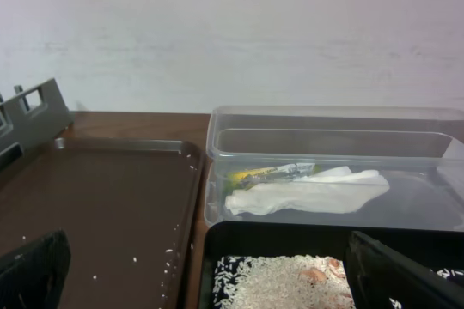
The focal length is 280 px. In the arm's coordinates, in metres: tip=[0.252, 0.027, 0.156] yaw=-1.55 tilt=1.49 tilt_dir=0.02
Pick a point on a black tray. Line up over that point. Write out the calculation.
Black tray: pixel (439, 249)
Spot straight below the gripper: below the picture
Offset right in the picture ≈ 0.220 m
Offset up in the picture ≈ 0.122 m
Picture right, in the arm's axes = (cos(yaw), sin(yaw)) = (cos(-1.55), sin(-1.55)) = (0.021, -1.000)
Picture up, in the arm's axes = (-sin(yaw), cos(yaw)) = (1.000, 0.021)
Move = offset right × picture right + offset up × picture up = 0.220 × (0.021, -1.000) + 0.122 × (1.000, 0.021) = (0.127, -0.217) m
New position = tip + move = (0.252, 0.027) + (0.127, -0.217) = (0.379, -0.190) m
Length of the move = √(0.127² + (-0.217)²) = 0.251 m
Lined up before the move (within 0.02 m)? 0.251 ≥ 0.02, so no
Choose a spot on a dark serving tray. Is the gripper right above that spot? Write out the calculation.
Dark serving tray: pixel (106, 189)
Spot straight below the gripper: below the picture
Offset right in the picture ≈ -0.146 m
Offset up in the picture ≈ 0.251 m
Picture right, in the arm's axes = (cos(yaw), sin(yaw)) = (cos(-1.55), sin(-1.55)) = (0.021, -1.000)
Picture up, in the arm's axes = (-sin(yaw), cos(yaw)) = (1.000, 0.021)
Move = offset right × picture right + offset up × picture up = -0.146 × (0.021, -1.000) + 0.251 × (1.000, 0.021) = (0.248, 0.151) m
New position = tip + move = (0.252, 0.027) + (0.248, 0.151) = (0.500, 0.178) m
Length of the move = √(0.248² + 0.151²) = 0.290 m
Lined up (within 0.02 m)? 0.290 ≥ 0.02, so no
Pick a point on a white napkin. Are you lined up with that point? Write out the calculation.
White napkin: pixel (336, 191)
Spot straight below the gripper: below the picture
Offset right in the picture ≈ 0.153 m
Offset up in the picture ≈ 0.208 m
Picture right, in the arm's axes = (cos(yaw), sin(yaw)) = (cos(-1.55), sin(-1.55)) = (0.021, -1.000)
Picture up, in the arm's axes = (-sin(yaw), cos(yaw)) = (1.000, 0.021)
Move = offset right × picture right + offset up × picture up = 0.153 × (0.021, -1.000) + 0.208 × (1.000, 0.021) = (0.211, -0.149) m
New position = tip + move = (0.252, 0.027) + (0.211, -0.149) = (0.463, -0.122) m
Length of the move = √(0.211² + (-0.149)²) = 0.258 m
Lined up (within 0.02 m)? 0.258 ≥ 0.02, so no
